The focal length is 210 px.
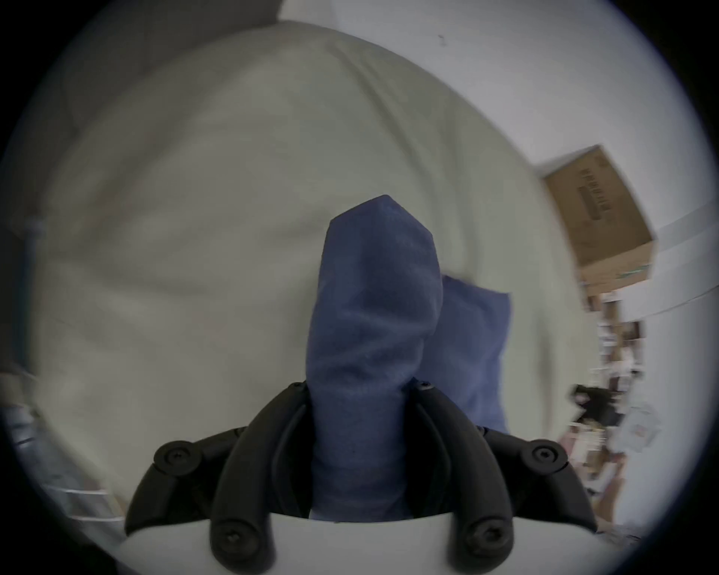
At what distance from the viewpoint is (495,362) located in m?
0.201

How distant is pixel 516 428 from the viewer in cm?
19.9

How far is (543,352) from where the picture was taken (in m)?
0.268

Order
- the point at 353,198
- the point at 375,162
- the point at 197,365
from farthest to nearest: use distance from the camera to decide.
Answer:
1. the point at 375,162
2. the point at 353,198
3. the point at 197,365

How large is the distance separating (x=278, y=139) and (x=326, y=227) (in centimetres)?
10.4

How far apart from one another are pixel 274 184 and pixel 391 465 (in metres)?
0.192

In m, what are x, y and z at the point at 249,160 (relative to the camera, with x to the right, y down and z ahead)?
(-0.092, -0.107, 0.141)

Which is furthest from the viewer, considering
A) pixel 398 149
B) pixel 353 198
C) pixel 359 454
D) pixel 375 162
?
pixel 398 149

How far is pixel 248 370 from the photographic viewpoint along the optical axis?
0.364 feet

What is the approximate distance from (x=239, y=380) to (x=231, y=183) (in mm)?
139

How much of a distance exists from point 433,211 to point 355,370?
195mm

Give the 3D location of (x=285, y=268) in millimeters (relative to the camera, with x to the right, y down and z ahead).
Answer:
(-49, -13, 136)

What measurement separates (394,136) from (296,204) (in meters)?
0.181

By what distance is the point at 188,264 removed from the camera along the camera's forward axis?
0.355 feet

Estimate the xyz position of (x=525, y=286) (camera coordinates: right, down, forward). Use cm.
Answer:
(27.0, -0.3, 27.9)

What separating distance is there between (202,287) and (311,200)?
10.2cm

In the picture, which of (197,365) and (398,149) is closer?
(197,365)

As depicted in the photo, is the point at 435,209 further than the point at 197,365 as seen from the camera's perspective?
Yes

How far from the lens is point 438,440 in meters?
0.055

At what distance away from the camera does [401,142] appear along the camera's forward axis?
23.1 cm

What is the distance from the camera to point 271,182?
0.145 metres

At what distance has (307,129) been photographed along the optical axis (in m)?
0.173

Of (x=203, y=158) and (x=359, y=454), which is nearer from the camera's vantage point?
(x=359, y=454)
